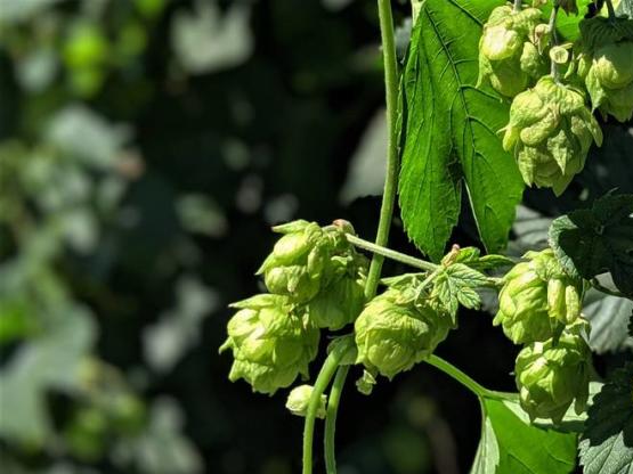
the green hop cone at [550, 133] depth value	580 mm
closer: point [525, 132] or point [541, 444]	point [525, 132]
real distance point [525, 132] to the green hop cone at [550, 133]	8 mm
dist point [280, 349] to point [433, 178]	81 mm
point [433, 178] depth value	657 mm
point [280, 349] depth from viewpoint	618 mm
